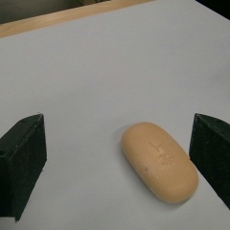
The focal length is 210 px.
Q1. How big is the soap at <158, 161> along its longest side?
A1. 9.0 centimeters

